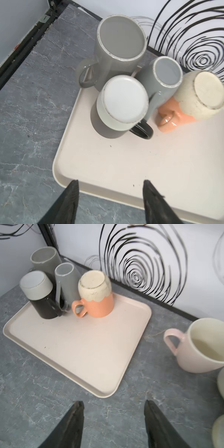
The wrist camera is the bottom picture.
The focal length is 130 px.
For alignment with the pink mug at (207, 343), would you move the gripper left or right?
right

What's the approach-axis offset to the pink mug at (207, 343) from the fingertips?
156 mm

